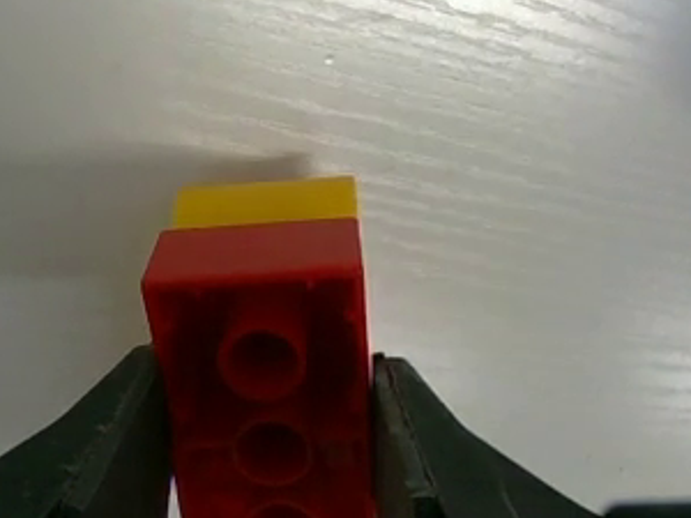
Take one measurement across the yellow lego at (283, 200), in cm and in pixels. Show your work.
True span ≈ 3.1 cm
Edges: (172, 208), (356, 196)
Span in pixels = √((356 - 172)² + (208 - 196)²) = 184 px
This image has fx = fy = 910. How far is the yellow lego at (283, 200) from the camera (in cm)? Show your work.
Distance = focal length · true span / span in pixels = 910 · 3.1 / 184 = 15.3 cm
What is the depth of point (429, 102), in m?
0.171
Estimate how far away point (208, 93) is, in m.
0.159
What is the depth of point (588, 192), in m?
0.189
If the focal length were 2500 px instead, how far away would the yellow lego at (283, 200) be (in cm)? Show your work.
Distance = focal length · true span / span in pixels = 2500 · 3.1 / 184 = 42.1 cm
